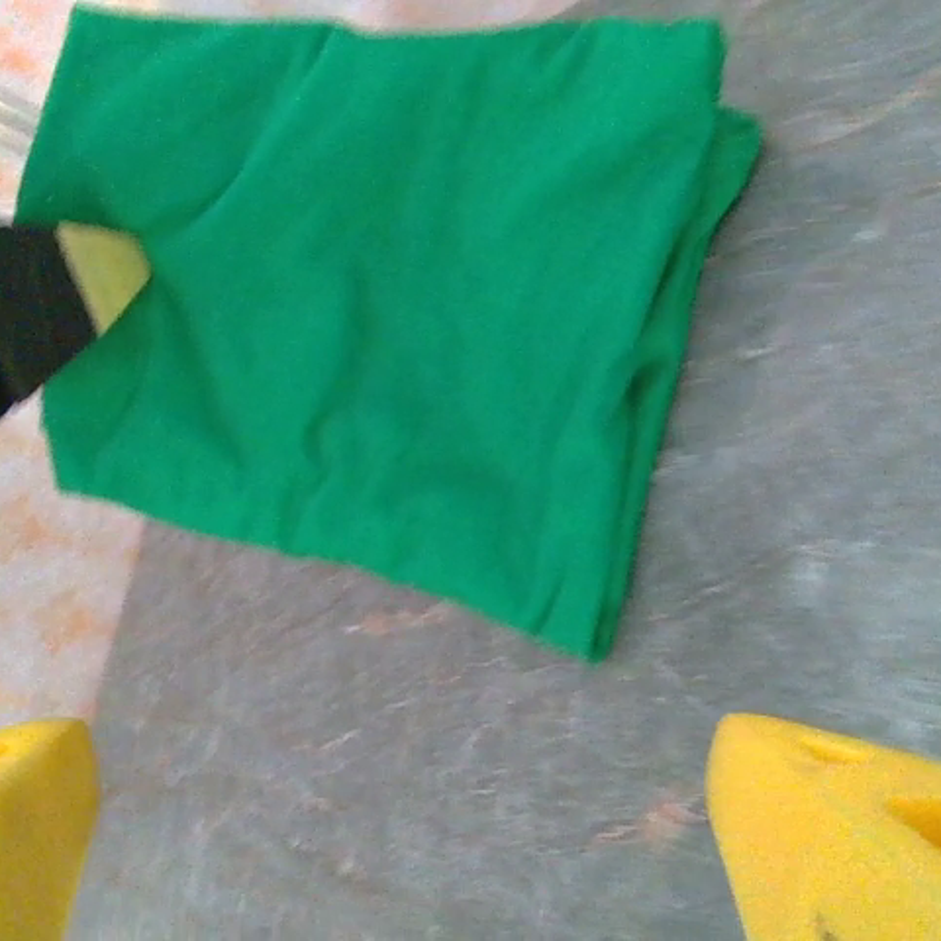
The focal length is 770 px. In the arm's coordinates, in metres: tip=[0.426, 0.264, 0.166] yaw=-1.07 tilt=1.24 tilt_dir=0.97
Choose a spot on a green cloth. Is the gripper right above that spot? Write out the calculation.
Green cloth: at (396, 357)
Going straight down, the gripper lands at: (919, 830)
Error right in the image ≈ -0.093 m
Error up in the image ≈ 0.158 m
Image right, in the arm's axes = (cos(yaw), sin(yaw)) = (cos(-1.07), sin(-1.07)) = (0.480, -0.877)
Image up, in the arm's axes = (-sin(yaw), cos(yaw)) = (0.877, 0.480)
Move = error right * image right + error up * image up = -0.093 * (0.480, -0.877) + 0.158 * (0.877, 0.480) = (0.094, 0.157) m
Target = tip + move = (0.426, 0.264) + (0.094, 0.157) = (0.520, 0.421) m
Distance to move = sqrt(0.094^2 + 0.157^2) = 0.183 m
Lined up (within 0.02 m)? 0.183 >= 0.02, so no
